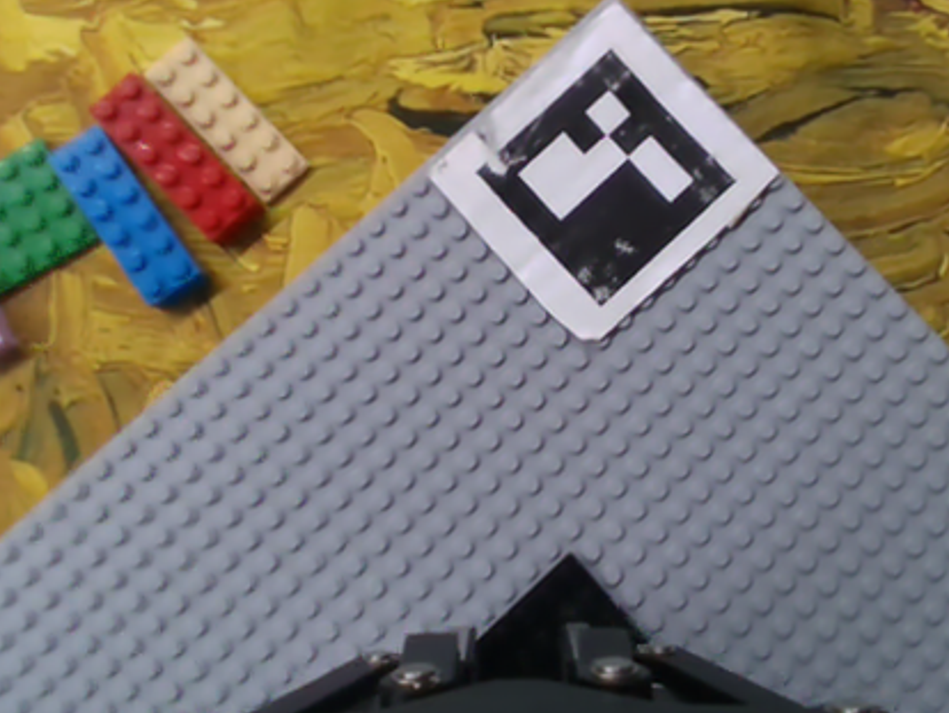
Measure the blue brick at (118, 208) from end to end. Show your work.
Actual size ~ 5.1 cm
Opposite edges: (72, 142), (181, 297)
Size in the image = sqrt((181 - 72)**2 + (297 - 142)**2) = 189 px
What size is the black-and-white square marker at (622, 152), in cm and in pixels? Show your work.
Actual size ~ 7.1 cm
Opposite edges: (505, 260), (696, 86)
Size in the image = sqrt((696 - 505)**2 + (260 - 86)**2) = 258 px
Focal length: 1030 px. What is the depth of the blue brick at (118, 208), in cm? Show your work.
Distance from the camera = focal length * actual size / size in the image = 1030 * 5.1 / 189 = 27.8 cm
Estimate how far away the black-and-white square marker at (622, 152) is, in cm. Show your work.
Distance from the camera = focal length * actual size / size in the image = 1030 * 7.1 / 258 = 28.3 cm
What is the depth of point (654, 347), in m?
0.281
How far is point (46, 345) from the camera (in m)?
0.280
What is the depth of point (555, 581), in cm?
27.2
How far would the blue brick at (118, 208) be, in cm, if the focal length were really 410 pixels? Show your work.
Distance from the camera = focal length * actual size / size in the image = 410 * 5.1 / 189 = 11.1 cm
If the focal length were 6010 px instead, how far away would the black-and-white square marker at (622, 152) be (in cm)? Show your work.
Distance from the camera = focal length * actual size / size in the image = 6010 * 7.1 / 258 = 165.4 cm
